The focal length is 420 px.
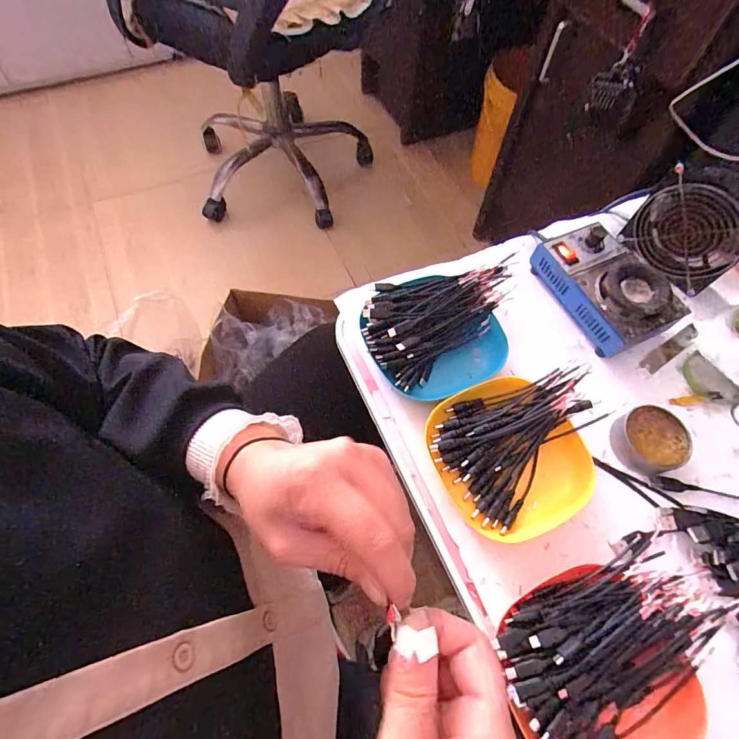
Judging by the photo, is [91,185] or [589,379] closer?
[589,379]

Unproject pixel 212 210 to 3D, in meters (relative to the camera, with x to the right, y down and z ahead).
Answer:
(-0.452, -0.455, 1.205)

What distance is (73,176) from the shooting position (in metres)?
1.337

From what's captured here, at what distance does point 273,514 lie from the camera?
0.701 ft

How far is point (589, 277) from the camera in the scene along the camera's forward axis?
462mm

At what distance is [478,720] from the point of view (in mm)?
175

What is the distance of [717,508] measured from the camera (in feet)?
1.273

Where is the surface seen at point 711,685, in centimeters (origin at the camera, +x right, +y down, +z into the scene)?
(27.8, 25.7, 34.1)

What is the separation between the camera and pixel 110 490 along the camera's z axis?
23.8 cm

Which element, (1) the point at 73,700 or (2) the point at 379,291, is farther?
(2) the point at 379,291

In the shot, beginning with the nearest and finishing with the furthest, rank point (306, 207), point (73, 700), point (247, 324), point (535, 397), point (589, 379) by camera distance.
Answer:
point (73, 700)
point (535, 397)
point (589, 379)
point (247, 324)
point (306, 207)

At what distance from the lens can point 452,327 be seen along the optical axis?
1.463ft

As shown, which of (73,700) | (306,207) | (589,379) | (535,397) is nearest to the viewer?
(73,700)

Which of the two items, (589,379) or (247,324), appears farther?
(247,324)

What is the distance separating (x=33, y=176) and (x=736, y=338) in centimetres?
173.1

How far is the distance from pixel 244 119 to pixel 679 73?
3.391 ft

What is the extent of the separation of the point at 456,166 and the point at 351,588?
1138 millimetres

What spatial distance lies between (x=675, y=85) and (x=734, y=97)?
0.103 meters

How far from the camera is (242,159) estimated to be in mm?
1162

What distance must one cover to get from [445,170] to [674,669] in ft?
4.135

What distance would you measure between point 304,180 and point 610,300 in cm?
95.7

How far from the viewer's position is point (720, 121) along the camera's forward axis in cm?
57.3

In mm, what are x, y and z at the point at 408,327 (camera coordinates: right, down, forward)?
(40, -43, 433)
